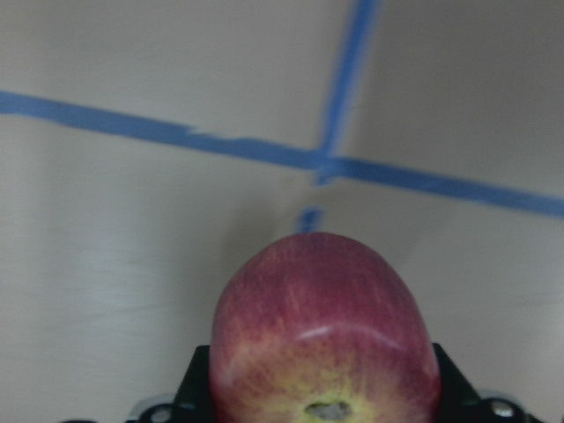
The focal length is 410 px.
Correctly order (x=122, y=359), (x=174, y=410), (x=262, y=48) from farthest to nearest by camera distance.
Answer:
(x=122, y=359), (x=262, y=48), (x=174, y=410)

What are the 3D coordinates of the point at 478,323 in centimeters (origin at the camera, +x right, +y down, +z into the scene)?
(11.5, 6.6, 24.2)

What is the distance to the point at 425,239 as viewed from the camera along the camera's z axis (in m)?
0.224

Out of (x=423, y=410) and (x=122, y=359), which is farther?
(x=122, y=359)

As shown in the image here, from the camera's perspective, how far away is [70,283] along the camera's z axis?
0.218 m

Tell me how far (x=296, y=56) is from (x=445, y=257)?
13.5 centimetres

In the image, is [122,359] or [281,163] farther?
[122,359]

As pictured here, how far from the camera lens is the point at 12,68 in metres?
0.187

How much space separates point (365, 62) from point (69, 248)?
17.7 cm

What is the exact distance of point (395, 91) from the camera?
0.660ft

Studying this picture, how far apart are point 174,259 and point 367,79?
0.135 metres

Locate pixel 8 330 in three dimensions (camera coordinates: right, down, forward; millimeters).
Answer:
(-151, 64, 223)

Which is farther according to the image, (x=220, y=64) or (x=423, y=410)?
(x=220, y=64)

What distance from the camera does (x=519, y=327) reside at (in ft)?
0.804

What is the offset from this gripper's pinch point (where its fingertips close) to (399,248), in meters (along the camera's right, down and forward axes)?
(0.051, -0.038, 0.065)

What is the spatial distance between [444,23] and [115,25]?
0.501 ft

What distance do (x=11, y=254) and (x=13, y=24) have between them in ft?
0.368

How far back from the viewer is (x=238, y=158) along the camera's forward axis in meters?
0.205

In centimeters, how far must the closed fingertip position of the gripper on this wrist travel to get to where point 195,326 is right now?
9.4

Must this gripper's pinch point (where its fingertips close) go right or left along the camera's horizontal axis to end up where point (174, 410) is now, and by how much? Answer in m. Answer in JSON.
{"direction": "left", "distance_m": 0.042}

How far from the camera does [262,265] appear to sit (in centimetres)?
13.9

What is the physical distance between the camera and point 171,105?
7.71 inches

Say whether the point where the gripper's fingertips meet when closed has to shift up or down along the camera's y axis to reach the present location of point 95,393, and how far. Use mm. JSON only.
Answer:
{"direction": "down", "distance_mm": 48}

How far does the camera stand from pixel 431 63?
198 millimetres

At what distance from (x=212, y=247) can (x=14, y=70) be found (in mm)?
124

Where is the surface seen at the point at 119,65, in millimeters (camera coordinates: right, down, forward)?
(-76, -68, 189)

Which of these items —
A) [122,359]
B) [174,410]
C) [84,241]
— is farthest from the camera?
[122,359]
